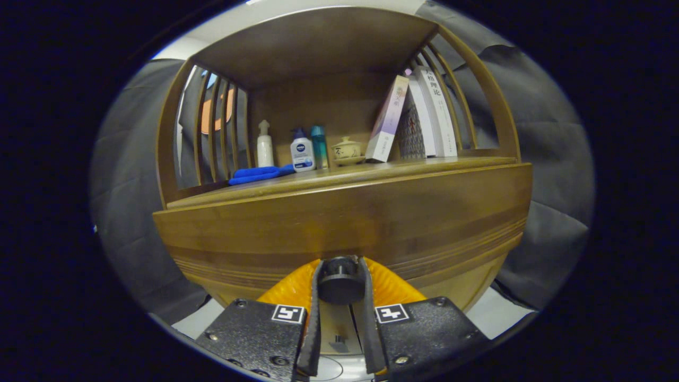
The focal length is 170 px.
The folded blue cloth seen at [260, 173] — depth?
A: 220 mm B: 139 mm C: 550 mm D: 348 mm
D
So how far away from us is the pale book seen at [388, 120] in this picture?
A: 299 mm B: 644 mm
A
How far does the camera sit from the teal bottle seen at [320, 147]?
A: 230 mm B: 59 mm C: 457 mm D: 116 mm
C
